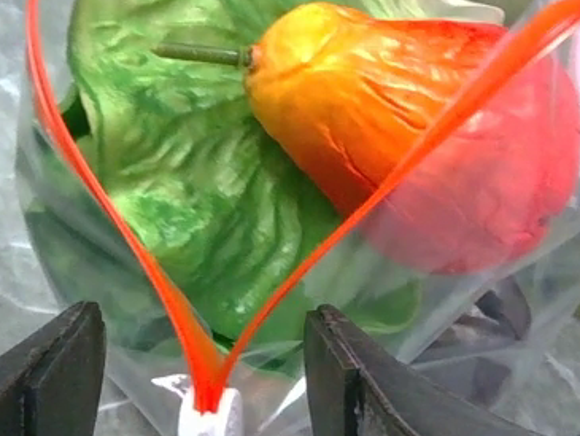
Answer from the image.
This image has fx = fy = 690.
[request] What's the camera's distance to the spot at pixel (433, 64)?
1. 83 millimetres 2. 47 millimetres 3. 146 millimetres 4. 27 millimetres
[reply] 3. 146 millimetres
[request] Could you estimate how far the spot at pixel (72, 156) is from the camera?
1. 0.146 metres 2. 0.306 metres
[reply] 1. 0.146 metres
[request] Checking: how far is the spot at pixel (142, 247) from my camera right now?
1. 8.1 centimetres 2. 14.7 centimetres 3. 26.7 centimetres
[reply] 2. 14.7 centimetres
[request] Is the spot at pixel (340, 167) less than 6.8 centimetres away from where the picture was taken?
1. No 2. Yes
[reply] 1. No
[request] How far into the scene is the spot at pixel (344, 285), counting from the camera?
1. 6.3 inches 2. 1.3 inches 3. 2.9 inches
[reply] 1. 6.3 inches
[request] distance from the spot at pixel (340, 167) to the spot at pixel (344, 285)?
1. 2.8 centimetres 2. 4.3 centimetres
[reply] 1. 2.8 centimetres
